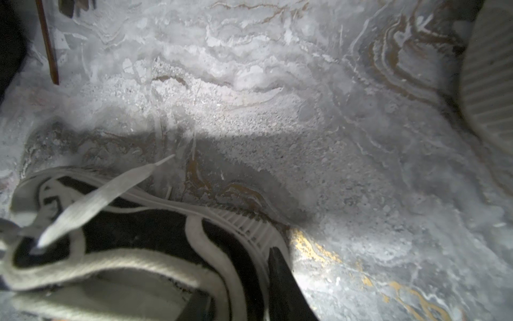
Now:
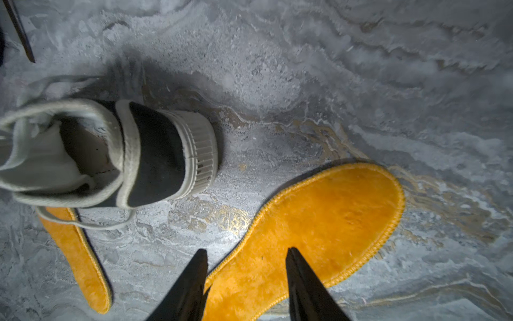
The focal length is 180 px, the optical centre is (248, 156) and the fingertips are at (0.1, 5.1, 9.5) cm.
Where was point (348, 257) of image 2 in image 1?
out of view
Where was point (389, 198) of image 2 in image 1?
out of view
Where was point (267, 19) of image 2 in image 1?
[381, 146]
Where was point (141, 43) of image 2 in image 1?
[199, 111]
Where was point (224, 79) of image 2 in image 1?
[302, 194]
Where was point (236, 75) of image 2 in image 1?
[321, 195]
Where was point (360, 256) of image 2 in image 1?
out of view
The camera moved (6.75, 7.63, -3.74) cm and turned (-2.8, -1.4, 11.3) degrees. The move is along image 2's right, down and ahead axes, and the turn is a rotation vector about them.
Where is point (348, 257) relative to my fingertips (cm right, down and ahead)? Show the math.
Match in image 1: out of view, so can't triangulate
Estimated depth ≈ 14.5 cm
Right of the camera ≈ 8.1 cm
Down from the camera ≈ 7.6 cm
Offset = (right, down, depth) − fingertips = (8.1, 7.6, 14.5) − (0.1, 5.1, 9.5) = (8.0, 2.5, 5.0) cm
Between the fingers? no
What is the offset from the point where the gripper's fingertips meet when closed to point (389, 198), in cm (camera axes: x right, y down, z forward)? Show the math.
Match in image 1: out of view, so can't triangulate
Estimated depth ≈ 13.1 cm
Right of the camera ≈ 10.3 cm
Down from the camera ≈ 2.8 cm
Offset = (right, down, depth) − fingertips = (10.3, 2.8, 13.1) − (0.1, 5.1, 9.5) = (10.2, -2.3, 3.6) cm
Between the fingers? no
